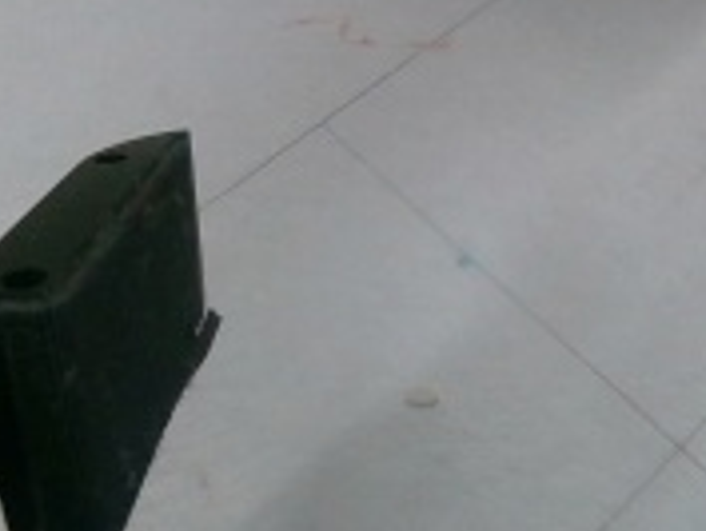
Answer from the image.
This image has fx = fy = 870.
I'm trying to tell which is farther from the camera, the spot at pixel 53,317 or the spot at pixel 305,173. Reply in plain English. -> The spot at pixel 305,173 is the more distant one.
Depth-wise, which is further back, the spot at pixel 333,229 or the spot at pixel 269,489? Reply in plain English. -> I think the spot at pixel 333,229.
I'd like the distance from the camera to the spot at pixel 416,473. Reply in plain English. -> 14.0 cm or so.
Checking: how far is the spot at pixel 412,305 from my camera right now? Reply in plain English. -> Its depth is about 15.5 cm.
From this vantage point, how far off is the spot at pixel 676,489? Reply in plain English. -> About 13.5 cm.
